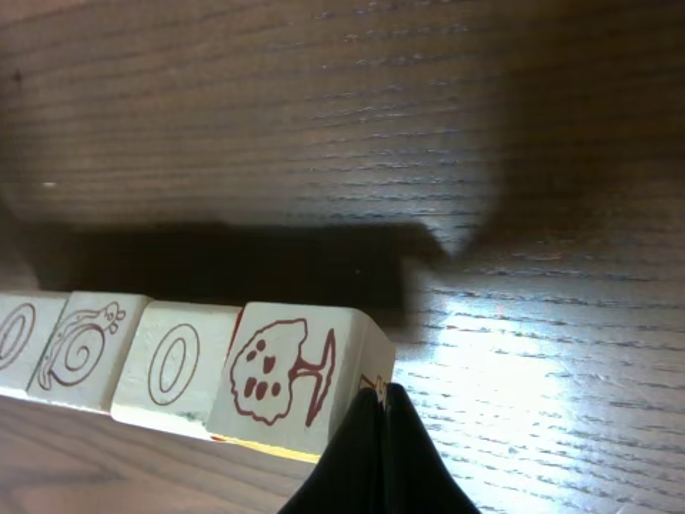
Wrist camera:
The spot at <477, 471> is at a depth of 131 millimeters.
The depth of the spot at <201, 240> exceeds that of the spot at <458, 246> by 33 millimeters.
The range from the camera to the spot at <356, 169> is 117 millimeters.
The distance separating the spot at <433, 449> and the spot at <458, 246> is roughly 58 millimeters.
